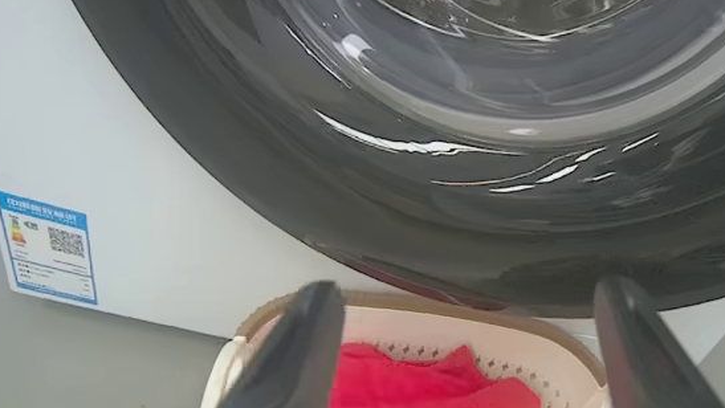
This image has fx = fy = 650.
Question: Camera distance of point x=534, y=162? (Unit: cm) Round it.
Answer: roughly 38 cm

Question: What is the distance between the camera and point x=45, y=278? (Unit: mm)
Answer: roughly 594 mm

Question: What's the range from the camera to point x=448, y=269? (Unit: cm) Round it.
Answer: roughly 40 cm

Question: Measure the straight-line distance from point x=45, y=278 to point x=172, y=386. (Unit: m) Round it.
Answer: roughly 0.14 m

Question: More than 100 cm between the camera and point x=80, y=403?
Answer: no

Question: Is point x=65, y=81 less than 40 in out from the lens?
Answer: yes

